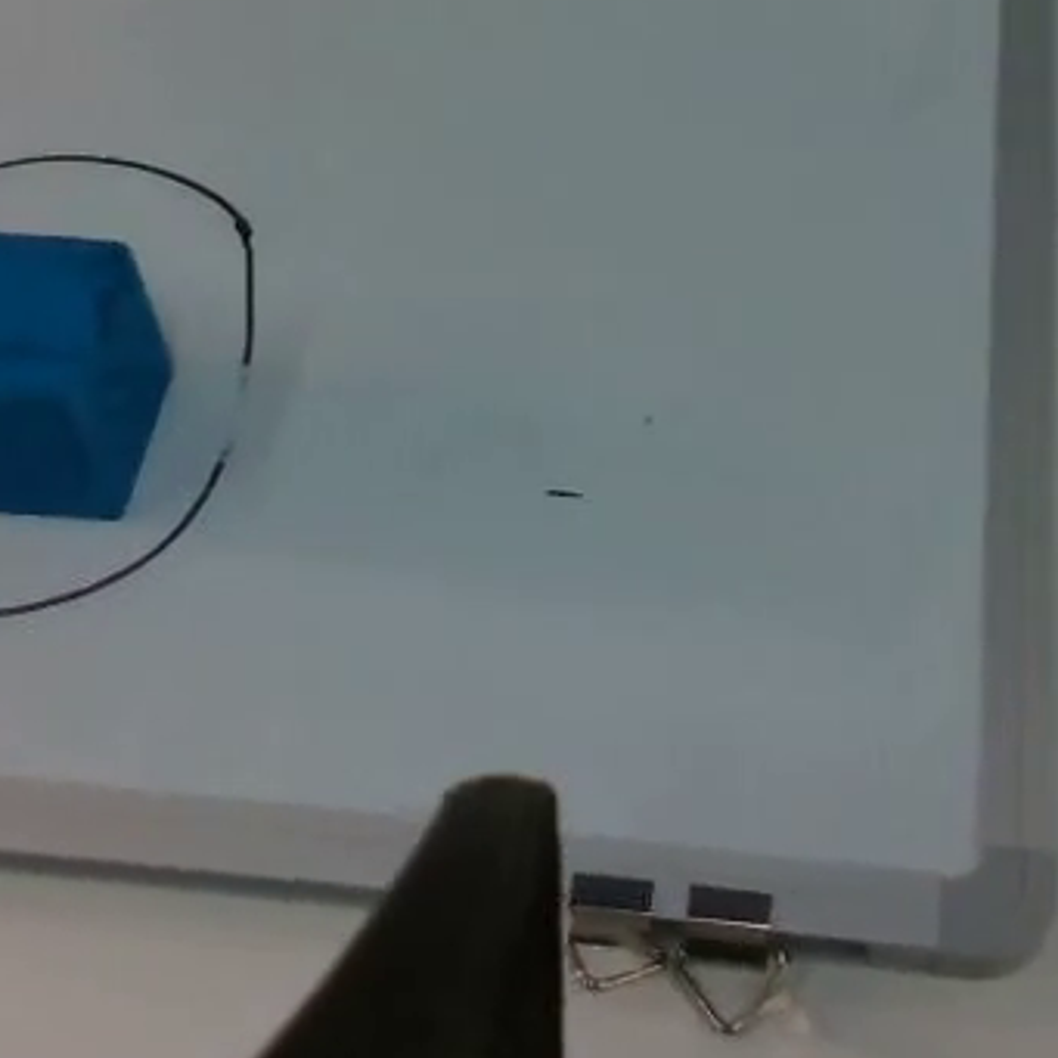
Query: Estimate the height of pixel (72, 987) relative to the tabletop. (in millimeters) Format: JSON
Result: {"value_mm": 0}
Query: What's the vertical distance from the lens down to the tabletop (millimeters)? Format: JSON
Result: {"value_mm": 379}
